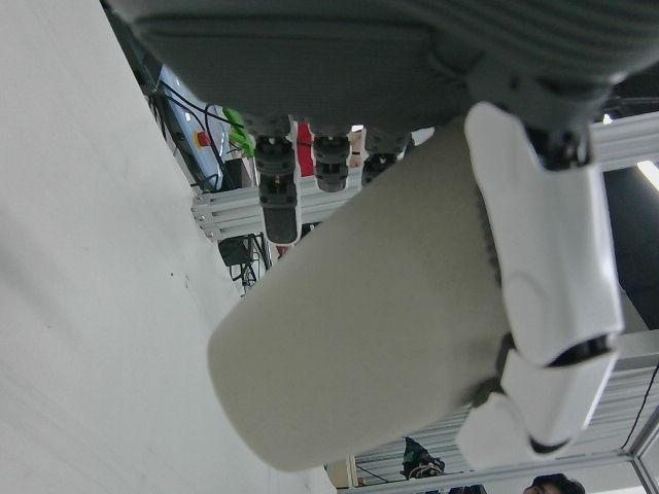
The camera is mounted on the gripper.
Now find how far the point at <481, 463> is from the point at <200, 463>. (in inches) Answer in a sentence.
As the crow flies, the point at <200, 463> to the point at <481, 463> is 20 in.

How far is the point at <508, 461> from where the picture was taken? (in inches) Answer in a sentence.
The range from the camera to the point at <508, 461> is 4 in.

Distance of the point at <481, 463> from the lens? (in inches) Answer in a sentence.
The estimated depth of the point at <481, 463> from the camera is 4 in.

